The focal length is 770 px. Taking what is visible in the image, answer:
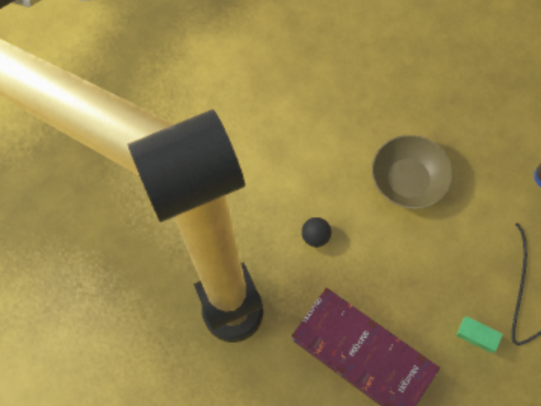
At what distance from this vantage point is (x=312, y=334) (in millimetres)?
1146

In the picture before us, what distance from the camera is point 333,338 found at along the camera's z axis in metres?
1.143

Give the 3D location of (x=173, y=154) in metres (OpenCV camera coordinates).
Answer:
(-0.077, -0.038, 0.606)

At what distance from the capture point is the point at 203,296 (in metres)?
1.058

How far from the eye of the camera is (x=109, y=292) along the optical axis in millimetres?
1214

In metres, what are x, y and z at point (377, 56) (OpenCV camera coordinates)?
(0.186, -0.257, 1.346)

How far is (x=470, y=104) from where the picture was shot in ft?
4.298

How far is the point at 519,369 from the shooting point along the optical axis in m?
1.163

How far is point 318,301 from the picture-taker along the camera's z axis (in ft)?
3.813

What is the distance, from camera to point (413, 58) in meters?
1.343

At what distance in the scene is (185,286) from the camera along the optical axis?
1215 mm
